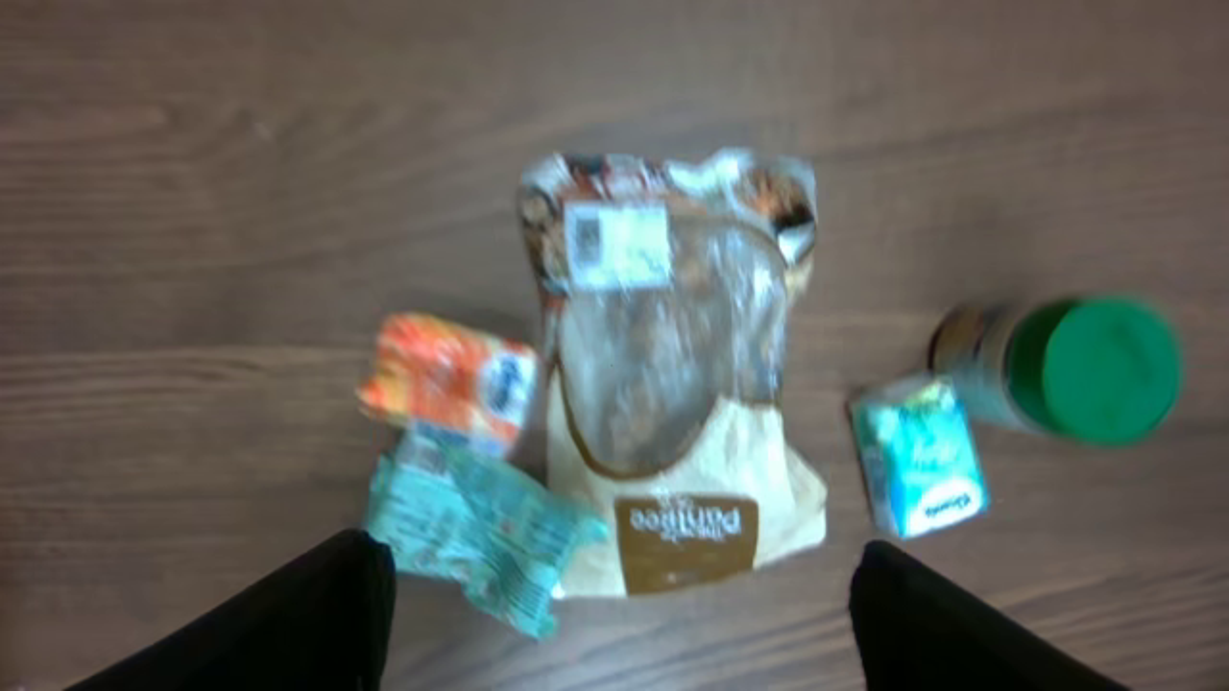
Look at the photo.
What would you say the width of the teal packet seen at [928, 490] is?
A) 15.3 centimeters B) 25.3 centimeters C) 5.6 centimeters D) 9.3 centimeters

C

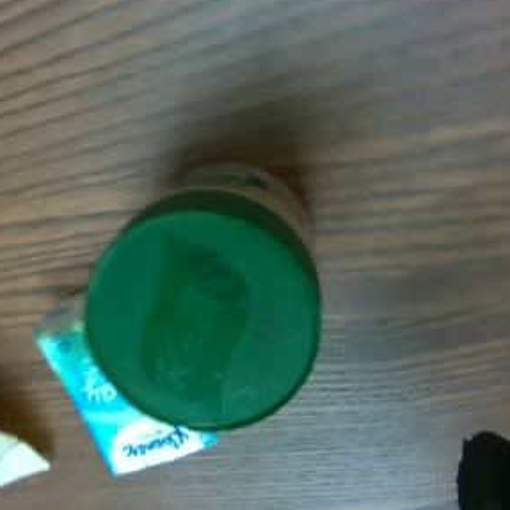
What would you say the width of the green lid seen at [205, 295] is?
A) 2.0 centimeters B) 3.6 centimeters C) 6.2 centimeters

C

